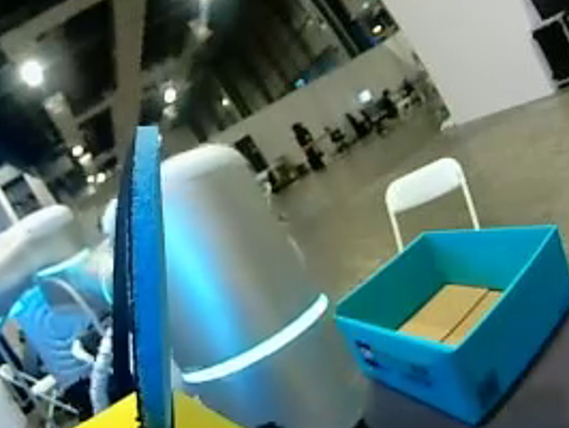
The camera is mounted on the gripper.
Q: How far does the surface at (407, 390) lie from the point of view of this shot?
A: 27.6 in, roughly.
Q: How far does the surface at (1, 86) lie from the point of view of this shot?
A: 239.8 in, roughly.
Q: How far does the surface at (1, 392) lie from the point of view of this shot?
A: 138.1 in, roughly.
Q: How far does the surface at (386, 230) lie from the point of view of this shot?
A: 168.2 in, roughly.
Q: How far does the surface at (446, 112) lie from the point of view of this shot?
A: 268.4 in, roughly.
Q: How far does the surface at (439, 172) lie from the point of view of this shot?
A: 78.6 in, roughly.
